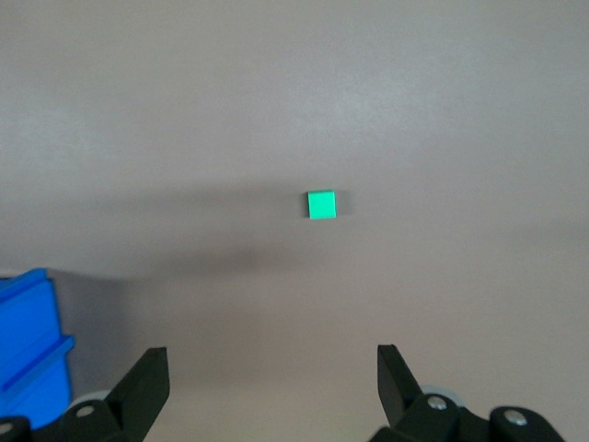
the spot at pixel (121, 199) distance from lens ... 52 centimetres.
the spot at pixel (465, 330) to the spot at pixel (518, 268) dist ... 12 centimetres.
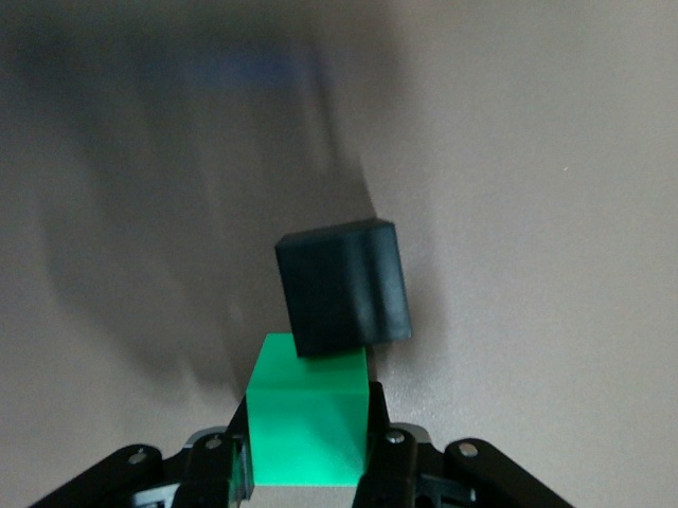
the spot at pixel (447, 221) distance from lens ... 15 centimetres.
the spot at pixel (525, 33) to the spot at pixel (458, 432) dist ... 15 centimetres.
